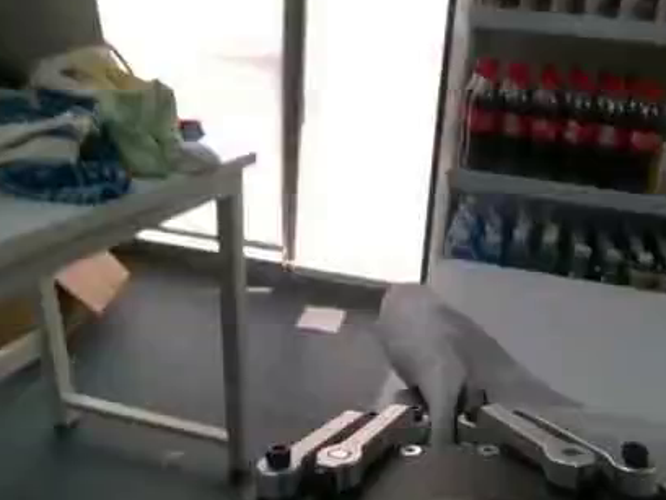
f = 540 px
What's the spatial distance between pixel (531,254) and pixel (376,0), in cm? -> My estimate is 107 cm.
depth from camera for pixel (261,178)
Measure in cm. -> Roughly 221 cm from the viewpoint.
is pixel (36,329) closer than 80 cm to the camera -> no
